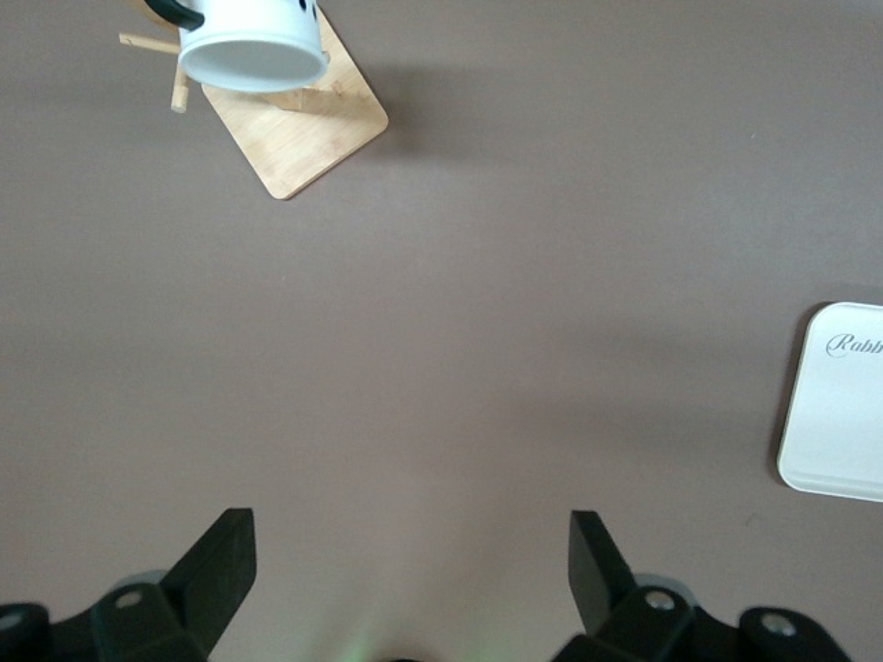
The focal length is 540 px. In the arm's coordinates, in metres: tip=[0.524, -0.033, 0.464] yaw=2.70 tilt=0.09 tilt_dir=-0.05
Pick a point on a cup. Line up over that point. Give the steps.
Cup: at (255, 40)
Spot straight below the gripper: (472, 340)
Error right in the picture ~ -0.116 m
Error up in the picture ~ 0.222 m
Picture right, in the arm's axes = (cos(yaw), sin(yaw)) = (cos(2.70), sin(2.70)) = (-0.904, 0.427)
Picture up, in the arm's axes = (-sin(yaw), cos(yaw)) = (-0.427, -0.904)
Move = error right * picture right + error up * picture up = -0.116 * (-0.904, 0.427) + 0.222 * (-0.427, -0.904) = (0.010, -0.250) m
Goal = tip + move = (0.524, -0.033) + (0.010, -0.250) = (0.534, -0.283) m
Distance to move = sqrt(0.010**2 + (-0.250)**2) = 0.250 m
Already lined up (within 0.02 m)? 0.250 >= 0.02, so no
